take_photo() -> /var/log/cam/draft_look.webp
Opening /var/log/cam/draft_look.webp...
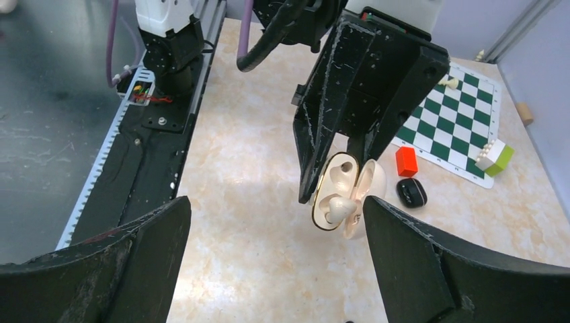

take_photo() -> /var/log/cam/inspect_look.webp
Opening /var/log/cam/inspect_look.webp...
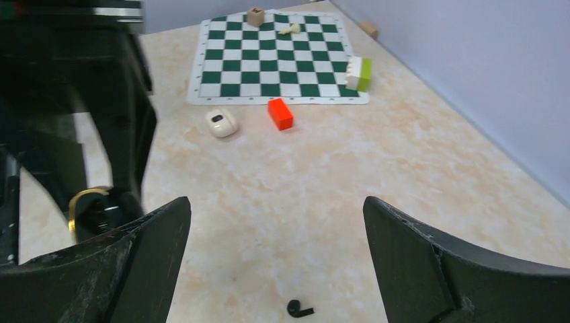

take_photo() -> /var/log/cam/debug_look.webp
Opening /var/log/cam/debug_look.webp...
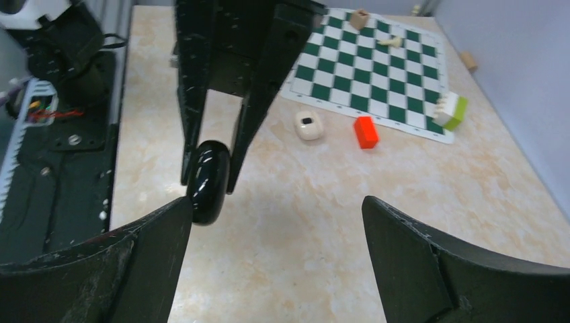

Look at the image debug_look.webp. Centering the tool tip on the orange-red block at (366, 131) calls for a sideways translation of 0.139 m right.
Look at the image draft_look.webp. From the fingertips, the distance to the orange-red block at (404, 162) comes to 0.426 m.
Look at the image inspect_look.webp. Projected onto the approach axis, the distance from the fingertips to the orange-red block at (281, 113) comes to 0.290 m.
